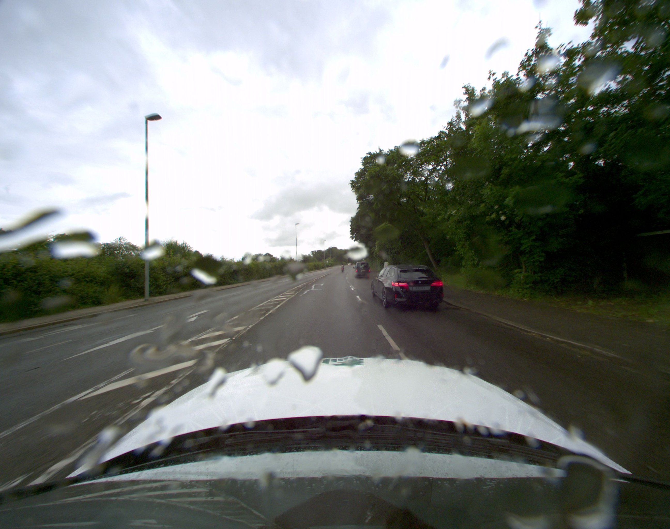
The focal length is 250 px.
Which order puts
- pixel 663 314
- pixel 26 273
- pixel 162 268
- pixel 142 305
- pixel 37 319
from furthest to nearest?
pixel 162 268 > pixel 142 305 > pixel 26 273 > pixel 37 319 > pixel 663 314

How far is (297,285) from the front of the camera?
18636mm

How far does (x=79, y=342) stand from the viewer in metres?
5.62

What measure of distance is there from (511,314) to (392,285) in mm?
3193

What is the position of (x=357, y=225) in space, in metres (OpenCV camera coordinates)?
(3.34, -7.20, 48.09)

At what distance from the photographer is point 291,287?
16.7 metres

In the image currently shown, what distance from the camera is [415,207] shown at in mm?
18402

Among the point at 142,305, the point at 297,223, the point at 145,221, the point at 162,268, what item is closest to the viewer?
the point at 142,305

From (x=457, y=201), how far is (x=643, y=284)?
27.8 feet

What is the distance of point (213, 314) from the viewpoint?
8.34 meters

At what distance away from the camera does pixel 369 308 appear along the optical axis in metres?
8.48

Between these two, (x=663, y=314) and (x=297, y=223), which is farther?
(x=297, y=223)

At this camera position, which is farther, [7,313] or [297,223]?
[297,223]

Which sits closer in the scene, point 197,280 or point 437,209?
point 437,209

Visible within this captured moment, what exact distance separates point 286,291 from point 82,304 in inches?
367

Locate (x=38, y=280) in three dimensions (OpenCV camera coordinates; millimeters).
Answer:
(-11801, 676, 9823)

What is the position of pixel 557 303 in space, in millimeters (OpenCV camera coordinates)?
(6954, 1268, 7986)

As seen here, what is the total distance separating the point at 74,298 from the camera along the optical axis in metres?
11.2

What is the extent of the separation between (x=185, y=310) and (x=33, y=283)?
19.2ft

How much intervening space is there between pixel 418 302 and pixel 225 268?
2184 centimetres

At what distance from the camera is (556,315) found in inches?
244

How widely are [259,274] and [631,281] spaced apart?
109ft

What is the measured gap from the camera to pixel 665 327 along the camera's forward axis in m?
4.70
